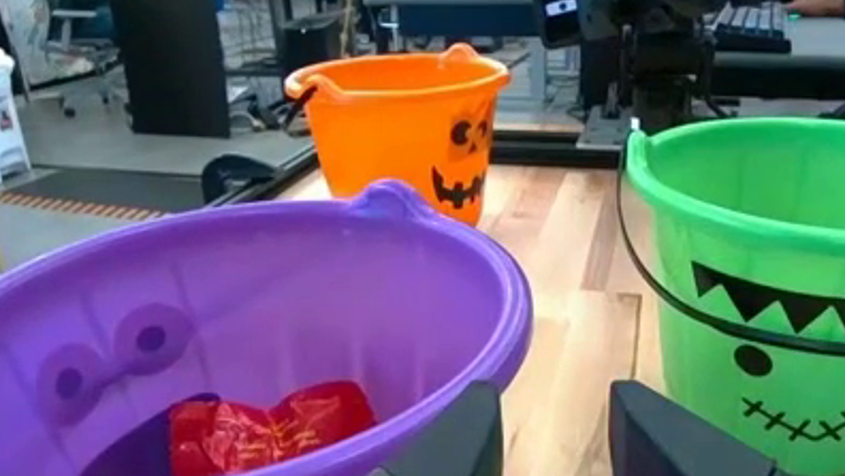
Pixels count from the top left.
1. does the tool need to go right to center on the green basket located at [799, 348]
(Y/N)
Y.
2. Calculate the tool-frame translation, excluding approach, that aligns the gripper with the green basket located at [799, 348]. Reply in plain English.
The gripper should go 11.1 cm right and 6.2 cm down.
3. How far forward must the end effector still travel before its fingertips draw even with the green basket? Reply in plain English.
15.5 cm.
